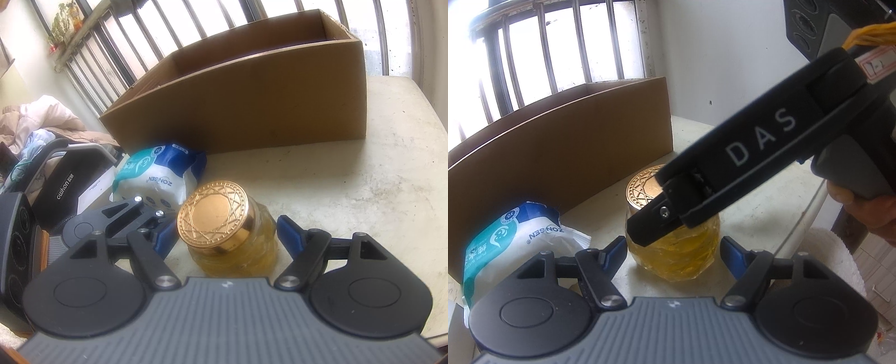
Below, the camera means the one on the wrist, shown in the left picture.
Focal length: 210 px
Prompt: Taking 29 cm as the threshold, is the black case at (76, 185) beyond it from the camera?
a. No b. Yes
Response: b

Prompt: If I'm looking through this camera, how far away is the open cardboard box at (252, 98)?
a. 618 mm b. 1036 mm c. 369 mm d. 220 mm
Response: d

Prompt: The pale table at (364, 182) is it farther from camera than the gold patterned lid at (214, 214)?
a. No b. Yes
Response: b

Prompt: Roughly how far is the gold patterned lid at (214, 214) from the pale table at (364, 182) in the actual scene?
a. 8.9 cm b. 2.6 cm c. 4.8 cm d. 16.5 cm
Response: d

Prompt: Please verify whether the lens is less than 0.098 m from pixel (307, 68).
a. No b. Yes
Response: a

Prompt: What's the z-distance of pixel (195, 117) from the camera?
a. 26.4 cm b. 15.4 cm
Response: a

